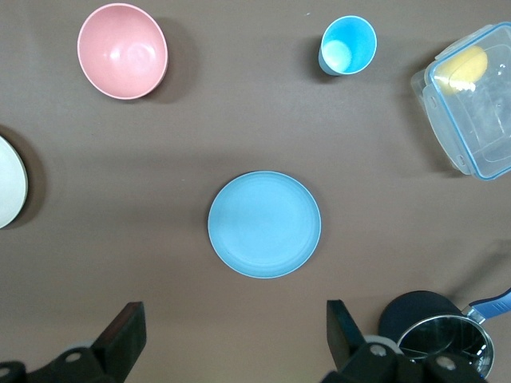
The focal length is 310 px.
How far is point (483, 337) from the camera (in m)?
0.530
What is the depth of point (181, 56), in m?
0.515
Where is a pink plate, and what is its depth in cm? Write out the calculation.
Position in the image: (123, 55)
Edges: (77, 51), (167, 51)
Size in pixels = 167 - 77 = 90 px
Real size: about 13.5 cm
Depth = focal length * real size / size in pixels = 310 * 13.5 / 90 = 46.5 cm
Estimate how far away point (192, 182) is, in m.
0.560
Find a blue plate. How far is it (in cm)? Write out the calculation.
Position in the image: (265, 219)
Edges: (208, 224), (320, 224)
Size in pixels = 320 - 208 = 112 px
Real size: about 20.2 cm
Depth = focal length * real size / size in pixels = 310 * 20.2 / 112 = 55.9 cm
